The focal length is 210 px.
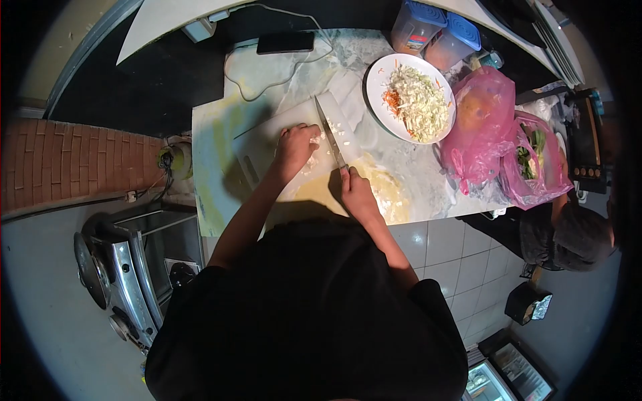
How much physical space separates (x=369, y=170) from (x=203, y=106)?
512 mm

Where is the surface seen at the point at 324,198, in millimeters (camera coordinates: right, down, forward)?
(27, -4, 517)

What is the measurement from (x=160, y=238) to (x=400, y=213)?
1846 mm

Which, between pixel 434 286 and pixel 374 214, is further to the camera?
pixel 374 214

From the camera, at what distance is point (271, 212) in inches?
21.65

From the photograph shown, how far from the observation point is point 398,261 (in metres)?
0.384

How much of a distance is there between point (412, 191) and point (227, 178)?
0.502 metres

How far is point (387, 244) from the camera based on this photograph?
0.388m

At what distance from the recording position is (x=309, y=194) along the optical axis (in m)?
0.519

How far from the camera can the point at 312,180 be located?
1.681ft

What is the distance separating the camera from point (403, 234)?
4.754 feet

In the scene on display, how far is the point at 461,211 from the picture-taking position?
1.671ft

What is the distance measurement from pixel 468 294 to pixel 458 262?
1.568 ft

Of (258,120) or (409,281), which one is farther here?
(258,120)

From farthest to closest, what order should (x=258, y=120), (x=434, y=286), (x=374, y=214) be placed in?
(x=258, y=120), (x=374, y=214), (x=434, y=286)

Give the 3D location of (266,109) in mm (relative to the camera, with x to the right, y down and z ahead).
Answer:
(-126, -237, 496)

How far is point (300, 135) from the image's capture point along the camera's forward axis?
1.288 ft

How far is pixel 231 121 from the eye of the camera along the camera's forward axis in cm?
50.3

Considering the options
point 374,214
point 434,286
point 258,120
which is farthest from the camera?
point 258,120

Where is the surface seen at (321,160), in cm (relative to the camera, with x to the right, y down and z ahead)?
(1.8, -9.9, 50.4)

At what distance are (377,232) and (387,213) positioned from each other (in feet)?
0.481

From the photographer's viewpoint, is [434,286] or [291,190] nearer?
[434,286]

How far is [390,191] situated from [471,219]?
111.5cm
